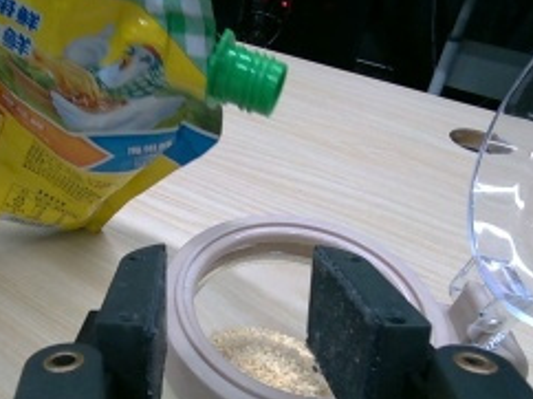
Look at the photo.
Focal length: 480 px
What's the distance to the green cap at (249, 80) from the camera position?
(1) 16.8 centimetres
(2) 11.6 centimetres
1
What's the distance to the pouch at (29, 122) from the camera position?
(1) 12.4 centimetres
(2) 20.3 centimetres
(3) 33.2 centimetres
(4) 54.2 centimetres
2
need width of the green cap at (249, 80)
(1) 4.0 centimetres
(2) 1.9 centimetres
2
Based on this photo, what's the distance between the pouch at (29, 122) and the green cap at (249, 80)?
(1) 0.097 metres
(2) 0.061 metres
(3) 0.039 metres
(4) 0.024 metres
1
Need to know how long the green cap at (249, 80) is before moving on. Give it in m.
0.027 metres.
